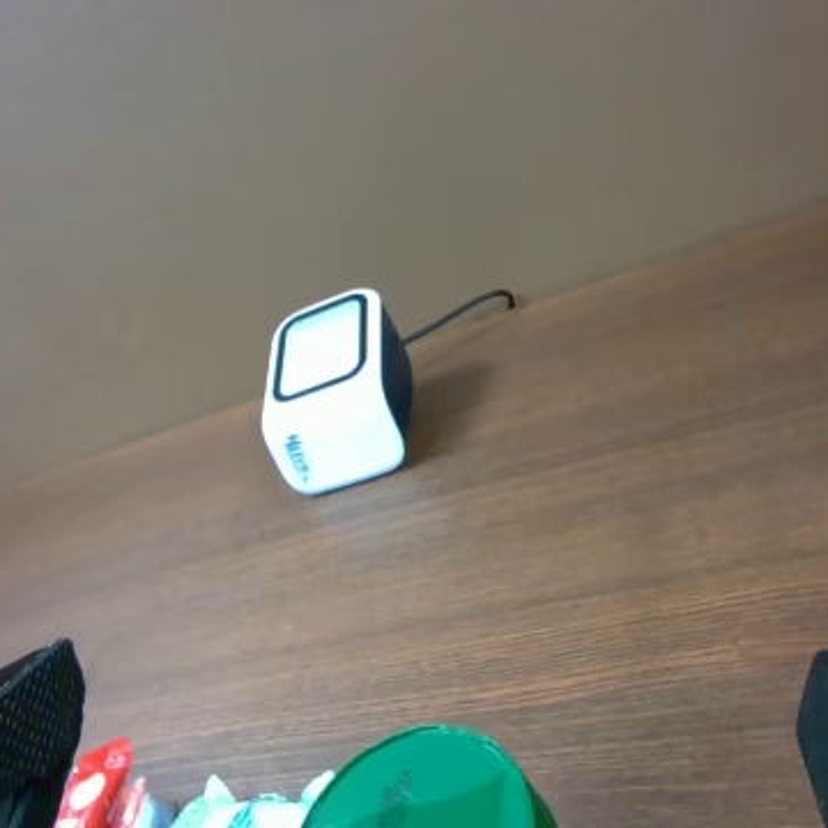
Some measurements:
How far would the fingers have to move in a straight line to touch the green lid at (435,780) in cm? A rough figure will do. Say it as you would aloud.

Eleven centimetres

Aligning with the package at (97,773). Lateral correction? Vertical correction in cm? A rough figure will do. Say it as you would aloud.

Fourteen centimetres left; nineteen centimetres down

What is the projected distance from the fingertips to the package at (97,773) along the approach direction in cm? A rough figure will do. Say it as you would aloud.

Fourteen centimetres

